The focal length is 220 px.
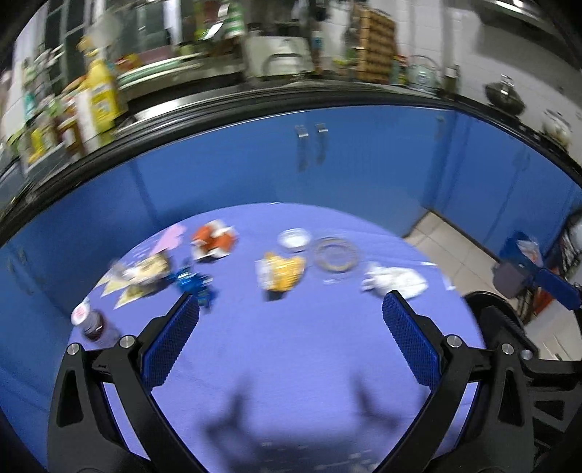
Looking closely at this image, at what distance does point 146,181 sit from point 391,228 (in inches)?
39.27

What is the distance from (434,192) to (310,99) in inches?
44.03

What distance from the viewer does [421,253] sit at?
30.2 centimetres

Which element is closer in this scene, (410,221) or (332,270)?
(332,270)

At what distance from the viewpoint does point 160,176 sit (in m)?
0.34

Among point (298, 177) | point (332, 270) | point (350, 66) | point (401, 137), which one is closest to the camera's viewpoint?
point (332, 270)

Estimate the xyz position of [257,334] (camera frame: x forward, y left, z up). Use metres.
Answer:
(0.226, 0.035, -0.109)

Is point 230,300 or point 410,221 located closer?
point 230,300

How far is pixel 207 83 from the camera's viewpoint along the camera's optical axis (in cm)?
68.3

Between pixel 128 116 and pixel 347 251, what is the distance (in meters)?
0.77

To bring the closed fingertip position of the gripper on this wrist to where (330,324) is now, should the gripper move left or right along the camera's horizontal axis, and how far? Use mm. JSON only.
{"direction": "right", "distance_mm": 45}

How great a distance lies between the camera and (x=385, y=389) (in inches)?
6.63

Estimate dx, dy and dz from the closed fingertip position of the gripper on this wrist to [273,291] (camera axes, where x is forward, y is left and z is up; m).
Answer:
(0.138, 0.020, -0.035)

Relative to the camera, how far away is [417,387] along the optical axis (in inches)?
6.41

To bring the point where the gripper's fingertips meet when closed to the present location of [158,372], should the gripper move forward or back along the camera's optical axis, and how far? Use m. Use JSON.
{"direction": "back", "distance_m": 0.069}

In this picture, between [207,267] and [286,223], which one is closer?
[207,267]

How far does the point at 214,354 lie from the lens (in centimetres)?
20.6

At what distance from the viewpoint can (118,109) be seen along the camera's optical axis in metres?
0.46

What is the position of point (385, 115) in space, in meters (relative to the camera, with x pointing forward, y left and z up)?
(0.563, -0.287, 0.358)

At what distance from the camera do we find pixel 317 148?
50.3cm

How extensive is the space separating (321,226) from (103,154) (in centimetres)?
39.0

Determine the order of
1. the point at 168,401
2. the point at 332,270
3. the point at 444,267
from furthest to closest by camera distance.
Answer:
1. the point at 444,267
2. the point at 332,270
3. the point at 168,401

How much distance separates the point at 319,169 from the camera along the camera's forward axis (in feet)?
1.78

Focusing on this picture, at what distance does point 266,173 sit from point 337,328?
1.137 feet

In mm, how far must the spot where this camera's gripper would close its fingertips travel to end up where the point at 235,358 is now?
132

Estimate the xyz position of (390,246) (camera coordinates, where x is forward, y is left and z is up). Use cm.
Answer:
(31.9, -15.4, -1.9)

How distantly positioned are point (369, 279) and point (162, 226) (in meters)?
0.38
